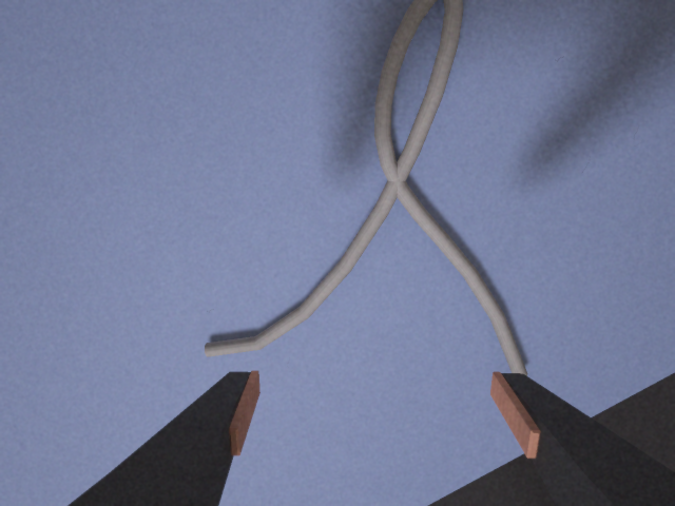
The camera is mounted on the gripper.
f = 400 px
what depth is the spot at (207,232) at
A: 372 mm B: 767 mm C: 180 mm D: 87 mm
C
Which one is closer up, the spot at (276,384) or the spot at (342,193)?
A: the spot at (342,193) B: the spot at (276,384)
A
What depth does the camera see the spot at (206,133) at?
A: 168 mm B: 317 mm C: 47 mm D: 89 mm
A
